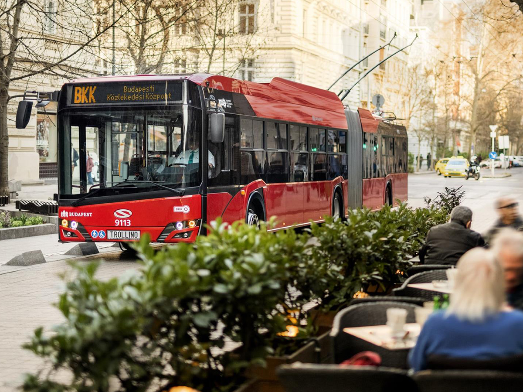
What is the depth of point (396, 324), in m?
4.95
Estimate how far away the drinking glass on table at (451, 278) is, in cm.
660.2
